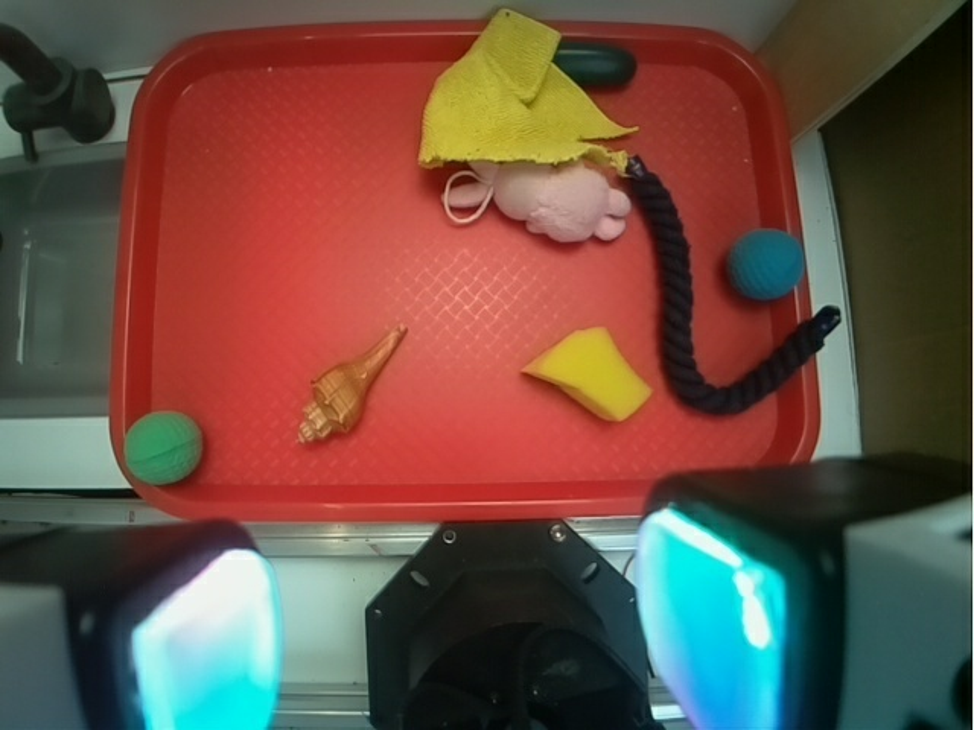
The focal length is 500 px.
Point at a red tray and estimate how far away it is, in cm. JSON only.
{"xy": [276, 183], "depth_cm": 30.2}
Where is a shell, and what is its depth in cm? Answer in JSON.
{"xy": [349, 387], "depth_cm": 27.8}
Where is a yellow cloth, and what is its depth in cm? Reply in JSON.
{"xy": [509, 101], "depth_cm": 28.0}
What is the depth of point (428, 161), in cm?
28.1
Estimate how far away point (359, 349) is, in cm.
29.2
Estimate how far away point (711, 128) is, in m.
0.310
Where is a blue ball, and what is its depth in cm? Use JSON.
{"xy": [761, 262], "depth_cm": 27.8}
